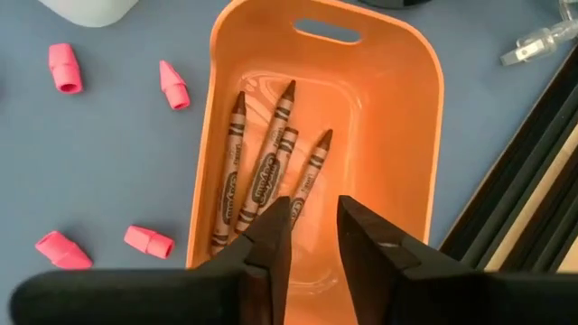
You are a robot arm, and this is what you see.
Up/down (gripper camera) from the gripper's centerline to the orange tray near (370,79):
up
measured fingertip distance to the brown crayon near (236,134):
7.1 cm
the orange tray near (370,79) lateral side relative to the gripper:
right
